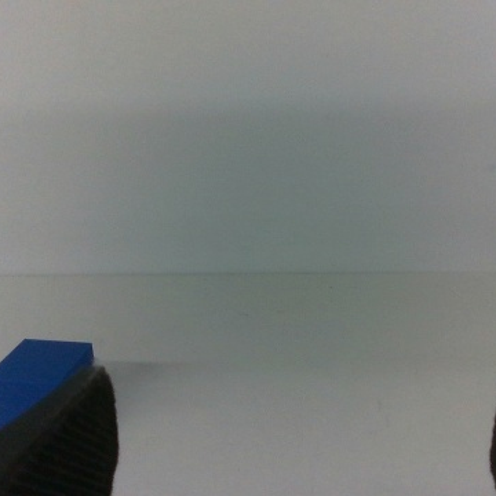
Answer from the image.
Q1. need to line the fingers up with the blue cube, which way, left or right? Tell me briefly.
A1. Left, I think.

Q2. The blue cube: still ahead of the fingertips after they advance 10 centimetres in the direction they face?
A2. Yes.

